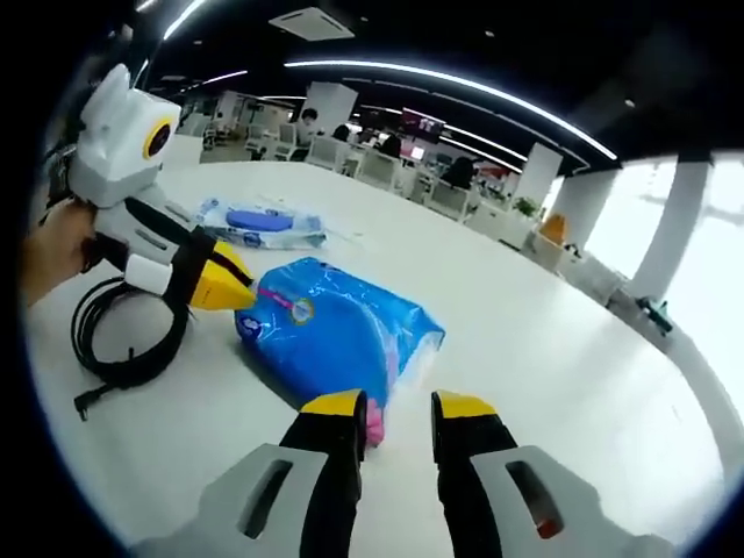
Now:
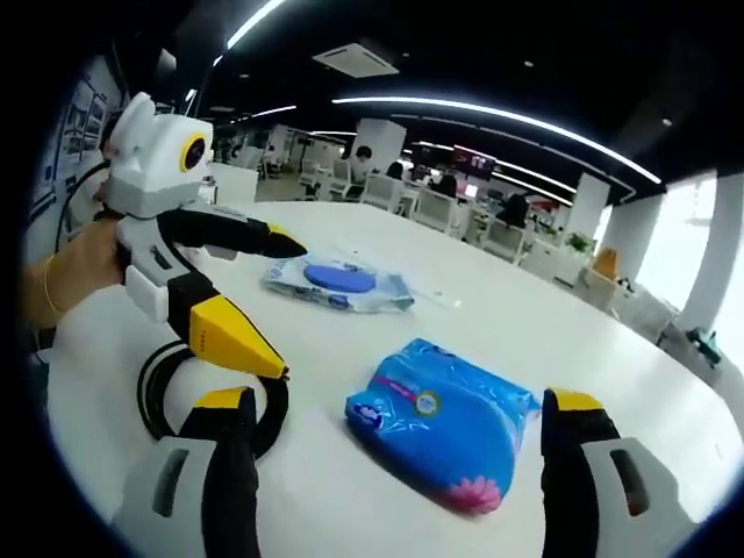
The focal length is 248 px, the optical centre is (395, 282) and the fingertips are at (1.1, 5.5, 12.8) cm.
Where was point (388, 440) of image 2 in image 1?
[265, 349]
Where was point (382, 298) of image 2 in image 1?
[296, 236]
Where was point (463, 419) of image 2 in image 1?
[335, 326]
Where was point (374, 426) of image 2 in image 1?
[254, 335]
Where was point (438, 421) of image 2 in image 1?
[312, 329]
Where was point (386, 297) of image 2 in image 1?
[299, 234]
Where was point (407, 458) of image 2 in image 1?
[280, 368]
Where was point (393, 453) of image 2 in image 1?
[269, 364]
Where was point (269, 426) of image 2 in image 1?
[169, 341]
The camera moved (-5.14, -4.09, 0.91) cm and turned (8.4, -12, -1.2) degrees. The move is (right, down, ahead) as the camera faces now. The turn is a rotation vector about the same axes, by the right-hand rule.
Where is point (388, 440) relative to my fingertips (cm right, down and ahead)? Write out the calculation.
Same point in image 1: (265, 349)
Lens distortion: too large to triangulate
Estimated depth ≈ 14.2 cm
Right of the camera ≈ -0.5 cm
Down from the camera ≈ 10.5 cm
Offset = (right, down, depth) − fingertips = (-0.5, 10.5, 14.2) − (1.1, 5.5, 12.8) = (-1.6, 5.0, 1.4) cm
Between the fingers? no
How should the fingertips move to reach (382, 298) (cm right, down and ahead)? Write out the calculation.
Same point in image 1: (296, 236)
Lens distortion: too large to triangulate
Estimated depth ≈ 34.7 cm
Right of the camera = (x − centre x) × depth / focal length = (382 − 395) × 34.7 / 248 = -1.8 cm
Down from the camera = (y − centre y) × depth / focal length = (298 − 282) × 34.7 / 248 = 2.2 cm
Offset = (right, down, depth) − fingertips = (-1.8, 2.2, 34.7) − (1.1, 5.5, 12.8) = (-2.9, -3.3, 21.9) cm
Between the fingers? no
